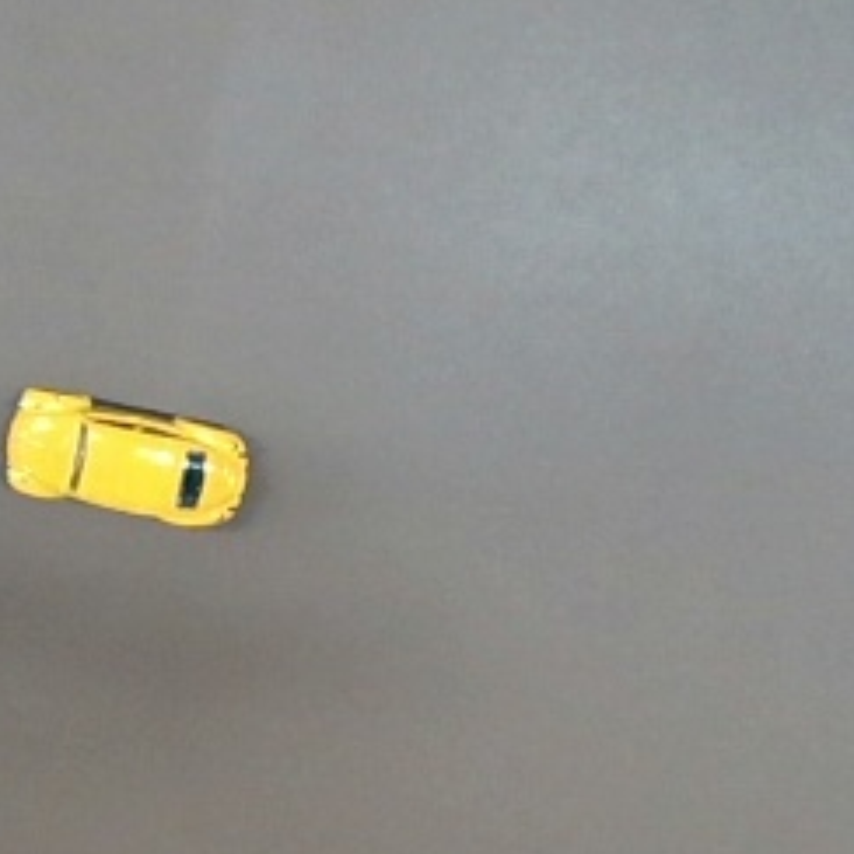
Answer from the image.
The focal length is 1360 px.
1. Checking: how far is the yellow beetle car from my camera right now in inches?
22.8
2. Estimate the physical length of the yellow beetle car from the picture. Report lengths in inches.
4.1
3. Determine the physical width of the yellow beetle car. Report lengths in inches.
1.7
